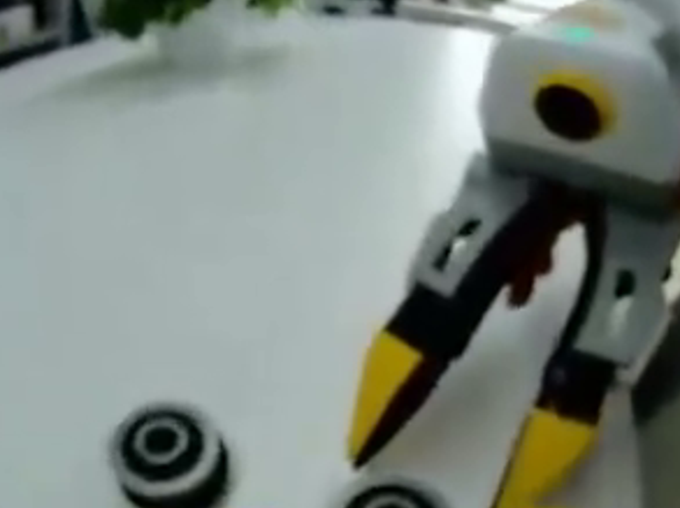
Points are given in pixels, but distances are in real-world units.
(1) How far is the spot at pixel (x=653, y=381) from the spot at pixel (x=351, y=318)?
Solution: roughly 17.2 cm
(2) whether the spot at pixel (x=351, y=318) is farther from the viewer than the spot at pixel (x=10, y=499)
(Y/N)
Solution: Y
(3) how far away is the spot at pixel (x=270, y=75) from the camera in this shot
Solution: Depth: 70.6 cm.
